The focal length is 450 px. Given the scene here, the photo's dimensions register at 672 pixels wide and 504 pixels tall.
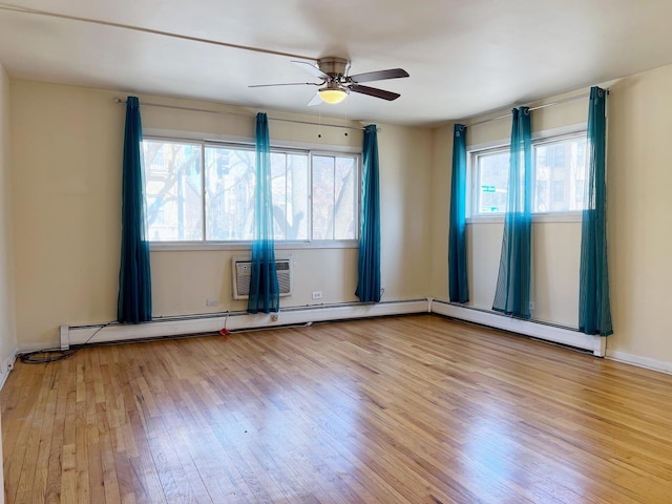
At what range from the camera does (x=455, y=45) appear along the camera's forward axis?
3.55 meters

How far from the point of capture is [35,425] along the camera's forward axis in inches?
114

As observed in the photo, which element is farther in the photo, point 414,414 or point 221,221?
point 221,221

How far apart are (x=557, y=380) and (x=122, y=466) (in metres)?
3.34

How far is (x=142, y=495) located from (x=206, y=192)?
3.82 metres

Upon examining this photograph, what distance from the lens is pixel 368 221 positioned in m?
6.20

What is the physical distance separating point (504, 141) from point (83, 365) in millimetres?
5268

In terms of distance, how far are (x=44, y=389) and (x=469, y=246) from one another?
506 cm

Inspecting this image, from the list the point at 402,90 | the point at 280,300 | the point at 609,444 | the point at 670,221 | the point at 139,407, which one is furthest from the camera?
the point at 280,300

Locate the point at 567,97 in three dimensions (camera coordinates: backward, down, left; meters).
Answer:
(-4.81, -1.64, -2.45)

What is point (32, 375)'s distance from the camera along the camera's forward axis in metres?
3.89

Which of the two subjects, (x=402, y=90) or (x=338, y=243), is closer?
(x=402, y=90)

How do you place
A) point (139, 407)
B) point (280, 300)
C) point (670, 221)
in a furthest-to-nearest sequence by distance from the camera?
point (280, 300), point (670, 221), point (139, 407)

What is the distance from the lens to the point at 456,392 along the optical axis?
357 cm

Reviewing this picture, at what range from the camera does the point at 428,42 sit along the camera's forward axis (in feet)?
11.5

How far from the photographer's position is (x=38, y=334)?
464 centimetres

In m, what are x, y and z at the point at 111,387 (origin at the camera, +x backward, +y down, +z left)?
(-3.62, 1.08, 1.79)

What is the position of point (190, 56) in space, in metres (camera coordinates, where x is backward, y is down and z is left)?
(-3.79, -1.64, 1.22)

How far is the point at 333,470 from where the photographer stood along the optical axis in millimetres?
2396

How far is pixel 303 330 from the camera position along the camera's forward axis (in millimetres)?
5715

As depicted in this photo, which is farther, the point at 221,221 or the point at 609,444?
the point at 221,221

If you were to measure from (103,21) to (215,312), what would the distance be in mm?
3314

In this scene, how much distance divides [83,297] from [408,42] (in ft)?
13.4
